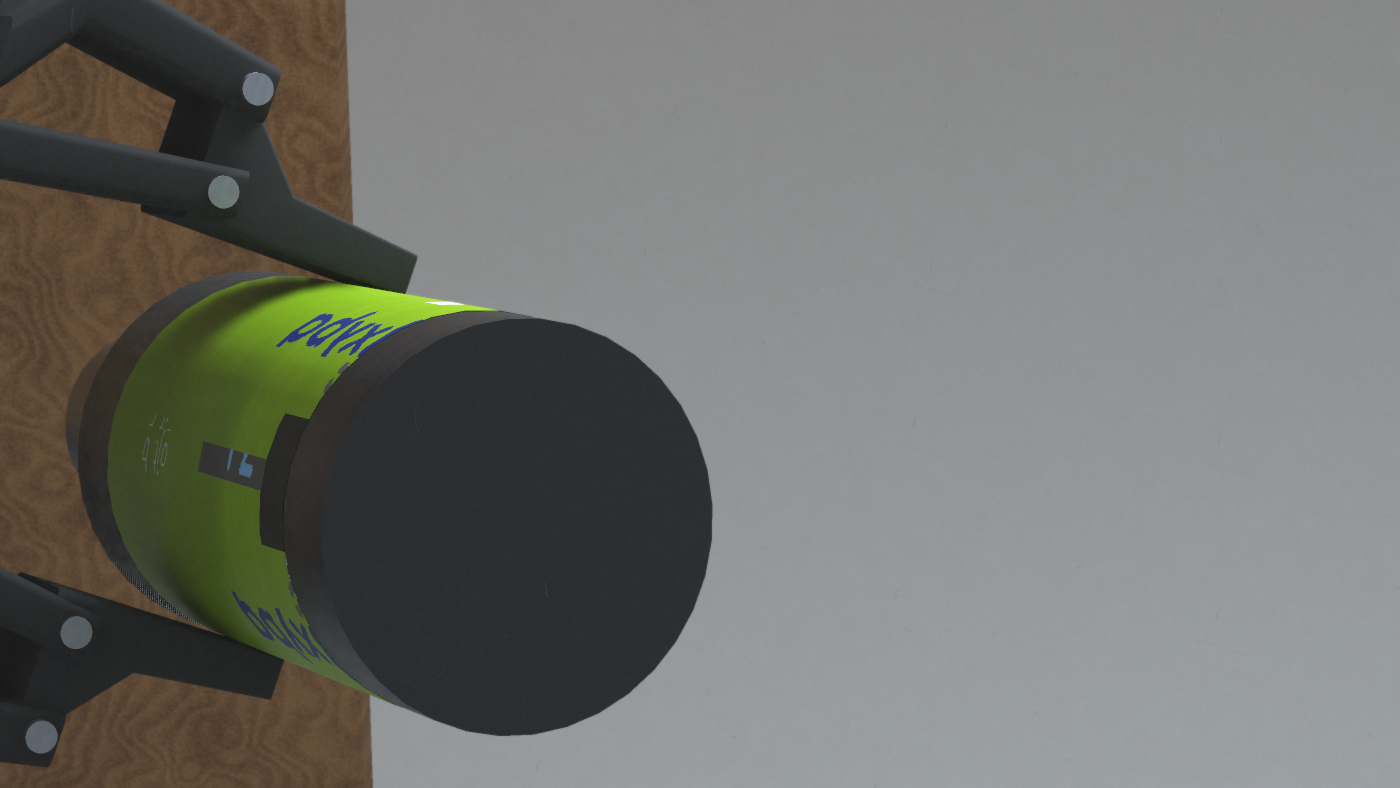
Query: Tell me the distance between the point at (147,357) and the point at (1229,323). Measure in cm. No need to be exact. Tell me briefly.
Result: About 191 centimetres, straight-line.
Query: Which is further into the scene, the bottle near (399,493) or the point at (981,705)? Answer in a sentence.
Result: The more distant is the point at (981,705).
Query: Roughly how far is the point at (376,666) from the bottle near (399,493) in the actual scene (cm)? No need to be exact. Tell me briefly.
Result: Best guess: 2 centimetres.
Query: How far is the point at (286,453) from where the picture was taken (cm)? No need to be exact. Tell me briefly.
Result: Roughly 60 centimetres from the viewpoint.
Query: farther from camera: the point at (749,448) or the point at (244,189)? Tell me briefly.
Result: the point at (749,448)
Query: How much distance separates the camera from the point at (147,357) (cm)? No need to be exact. Answer in a sentence.
Result: I'd estimate 66 centimetres.
